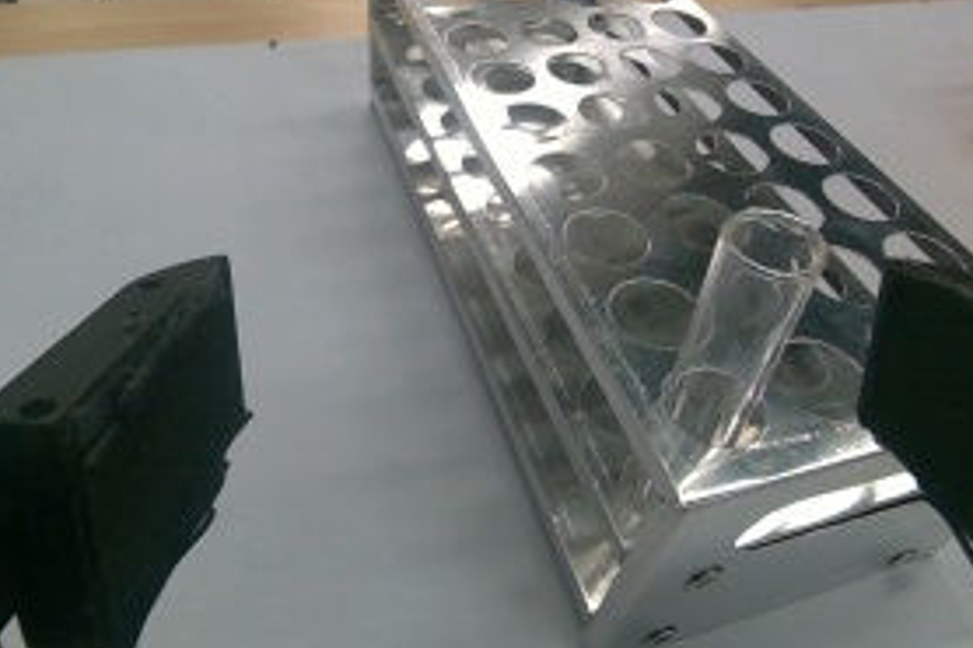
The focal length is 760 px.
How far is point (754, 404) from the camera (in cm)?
13.5
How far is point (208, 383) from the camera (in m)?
0.087
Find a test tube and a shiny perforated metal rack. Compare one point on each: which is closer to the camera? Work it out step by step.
Test tube: at (768, 257), depth ≈ 12.0 cm
Shiny perforated metal rack: at (589, 117), depth ≈ 20.3 cm
Comparison: 12.0 < 20.3
Answer: test tube
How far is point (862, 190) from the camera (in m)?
0.192
